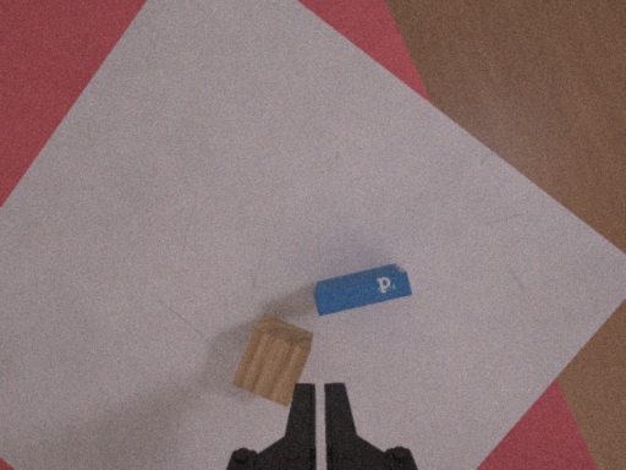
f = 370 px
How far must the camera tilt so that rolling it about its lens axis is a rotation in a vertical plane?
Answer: 86 degrees
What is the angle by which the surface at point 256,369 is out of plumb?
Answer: 90 degrees
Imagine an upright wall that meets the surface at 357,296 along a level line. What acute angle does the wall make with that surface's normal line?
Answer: 0 degrees
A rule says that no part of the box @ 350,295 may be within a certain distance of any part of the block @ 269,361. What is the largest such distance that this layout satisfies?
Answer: 2.2 cm
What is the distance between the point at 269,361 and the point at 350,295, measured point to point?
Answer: 6.0 cm
